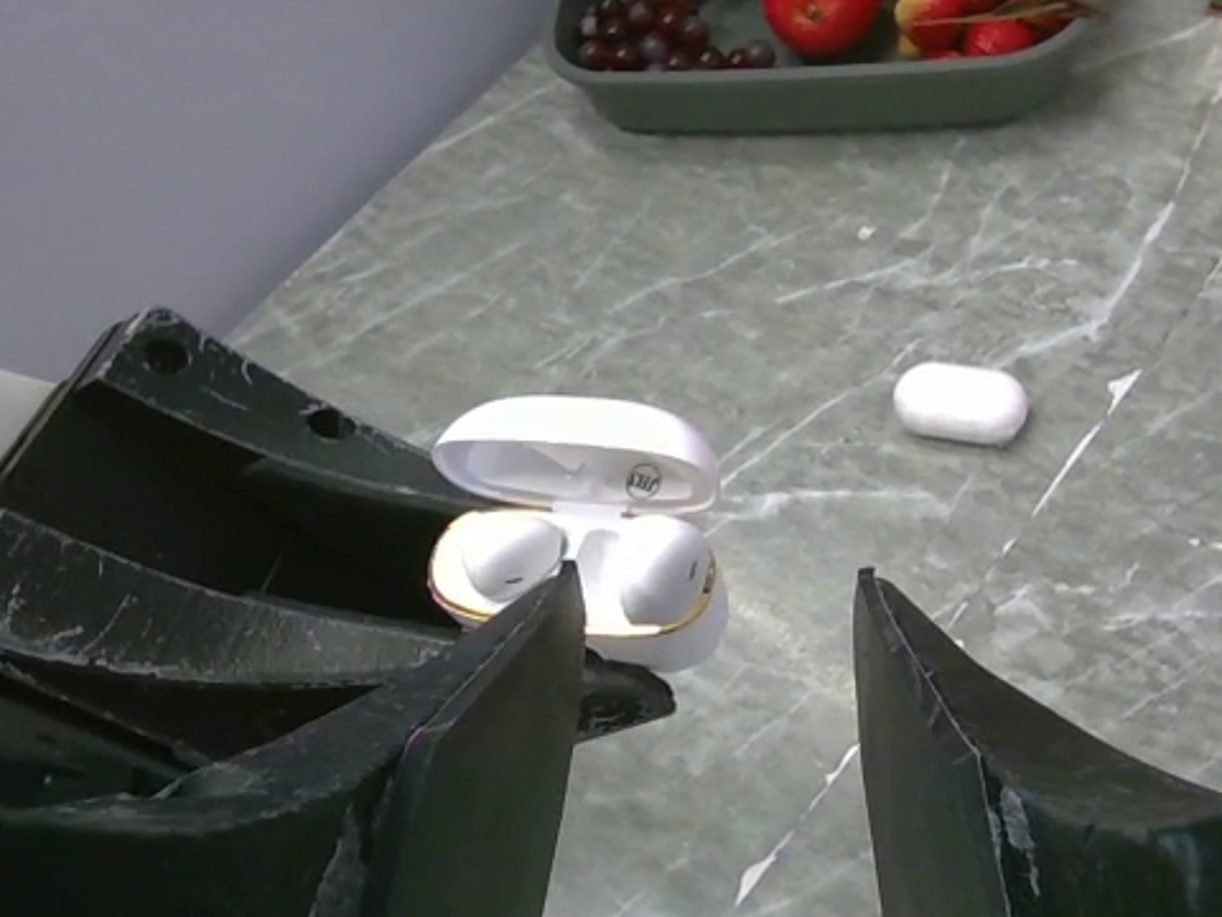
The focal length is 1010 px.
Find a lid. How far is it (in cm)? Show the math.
Location: (523, 449)
Edges: (436, 443), (716, 460)
Size in pixels = √((716 − 436)² + (460 − 443)²) = 281 px
Real size ≈ 5.3 cm
Depth = focal length × real size ÷ size in pixels = 1010 × 5.3 ÷ 281 = 19.0 cm
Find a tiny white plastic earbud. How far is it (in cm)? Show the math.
Location: (660, 559)
Edges: (661, 515), (661, 625)
Size in pixels = 625 − 515 = 110 px
Real size ≈ 2.0 cm
Depth = focal length × real size ÷ size in pixels = 1010 × 2.0 ÷ 110 = 18.4 cm
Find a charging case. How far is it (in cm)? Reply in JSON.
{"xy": [591, 462], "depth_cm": 18.2}
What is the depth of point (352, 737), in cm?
8.6
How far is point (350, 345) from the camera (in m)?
0.65
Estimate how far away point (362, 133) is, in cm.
71.8
